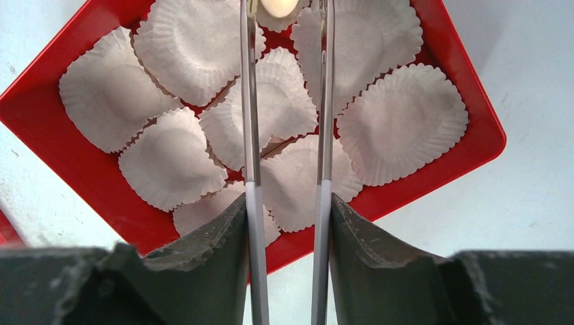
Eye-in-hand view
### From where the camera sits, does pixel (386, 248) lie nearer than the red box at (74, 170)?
Yes

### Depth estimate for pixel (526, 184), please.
Close to 23.4 cm.

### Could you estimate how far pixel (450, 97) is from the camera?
20.0 cm or so.

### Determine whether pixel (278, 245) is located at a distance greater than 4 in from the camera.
Yes

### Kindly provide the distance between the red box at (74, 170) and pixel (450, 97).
My estimate is 26.8 cm.

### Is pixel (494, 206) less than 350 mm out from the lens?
Yes

